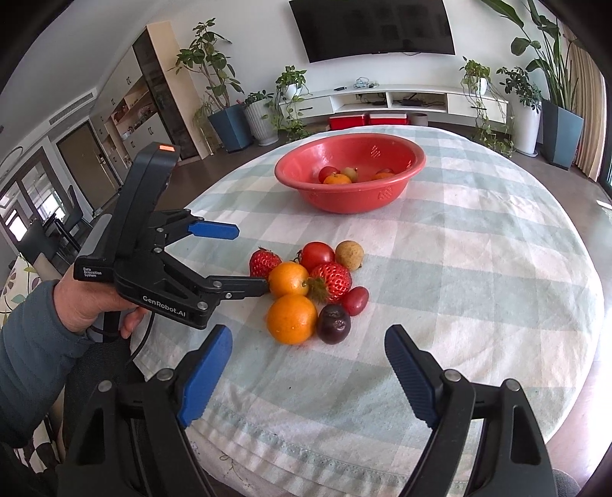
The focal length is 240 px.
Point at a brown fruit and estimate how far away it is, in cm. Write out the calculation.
Location: (349, 252)
Edges: (337, 246), (361, 261)
Apparent span = √((361 - 337)² + (261 - 246)²) = 28 px
Real span ≈ 2.6 cm
Distance from the camera = focal length · real span / apparent span = 240 · 2.6 / 28 = 22.3 cm
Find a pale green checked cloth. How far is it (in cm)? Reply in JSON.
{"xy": [481, 264], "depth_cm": 17.9}
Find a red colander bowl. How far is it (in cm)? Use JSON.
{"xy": [370, 152], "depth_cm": 33.1}
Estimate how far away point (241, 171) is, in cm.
47.4
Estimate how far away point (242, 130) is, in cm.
222.5
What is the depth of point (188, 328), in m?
0.215
